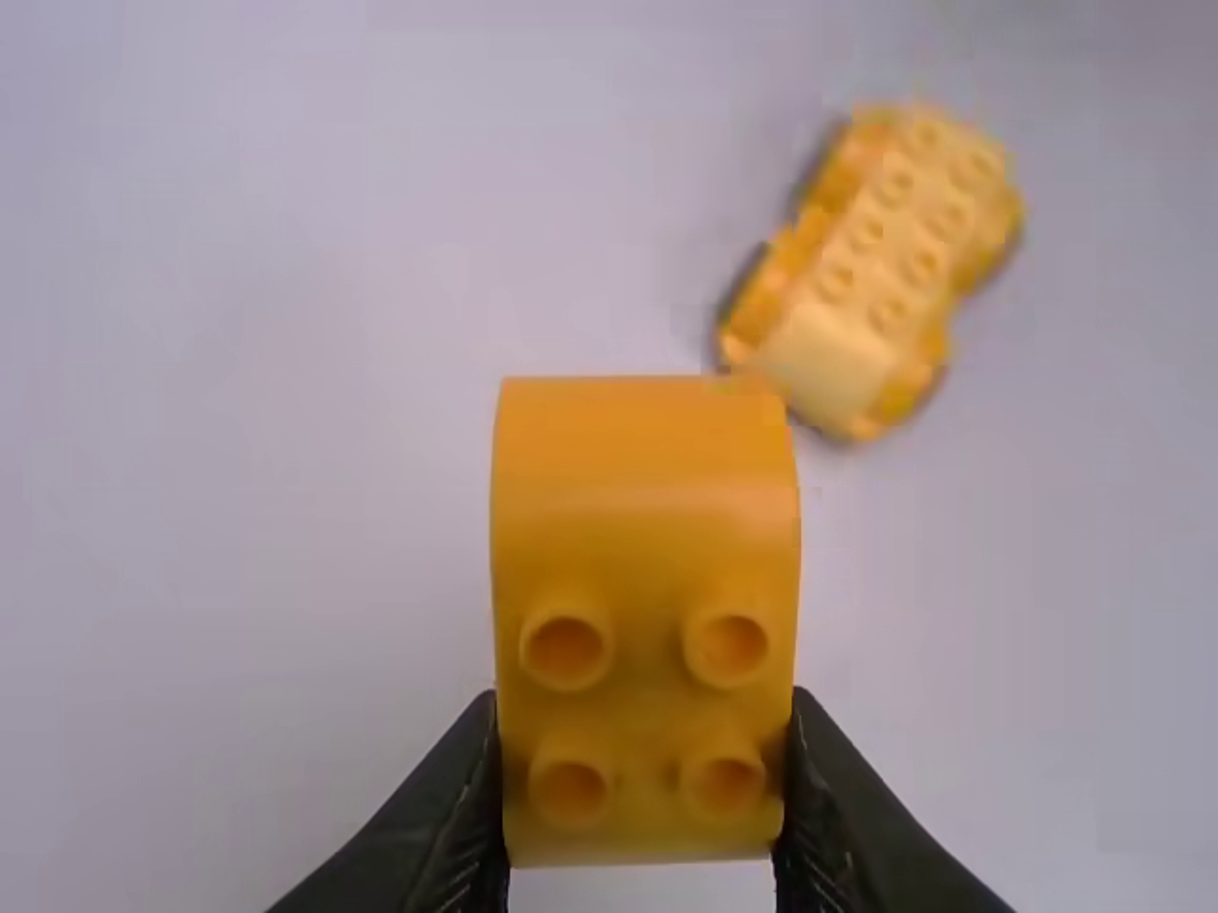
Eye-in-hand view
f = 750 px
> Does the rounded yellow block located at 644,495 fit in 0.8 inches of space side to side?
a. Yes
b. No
b. No
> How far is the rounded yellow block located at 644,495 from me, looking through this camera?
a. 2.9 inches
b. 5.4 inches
a. 2.9 inches
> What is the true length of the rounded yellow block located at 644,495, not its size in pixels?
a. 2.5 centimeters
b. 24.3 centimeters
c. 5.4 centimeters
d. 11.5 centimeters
c. 5.4 centimeters
